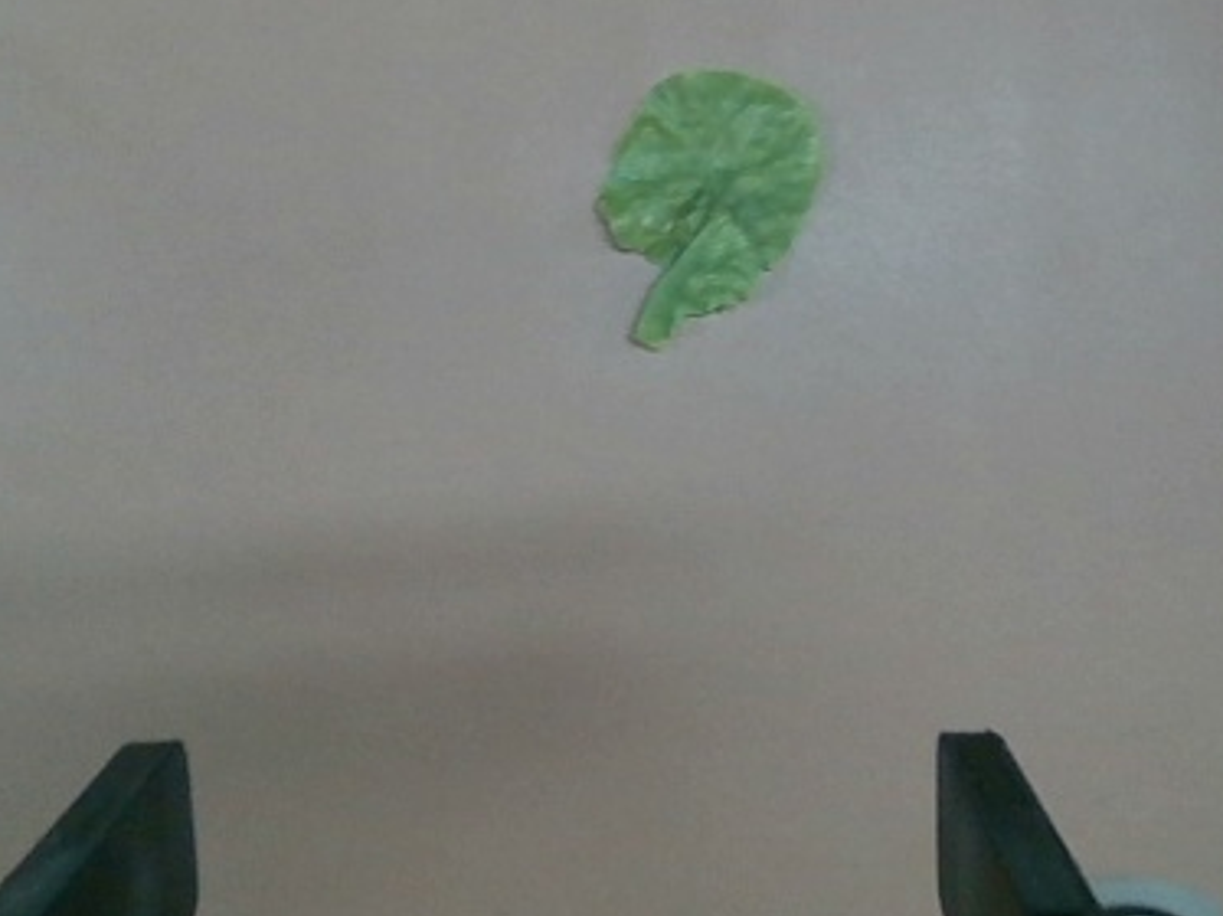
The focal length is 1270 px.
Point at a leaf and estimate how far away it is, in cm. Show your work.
Location: (721, 158)
Opposite edges: (634, 337), (761, 82)
Size in pixels = √((761 - 634)² + (337 - 82)²) = 285 px
Real size ≈ 14.6 cm
Distance from the camera = focal length × real size / size in pixels = 1270 × 14.6 / 285 = 65.1 cm
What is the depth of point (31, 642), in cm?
64.7
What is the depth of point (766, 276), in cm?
64.8
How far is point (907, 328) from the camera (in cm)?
64.5
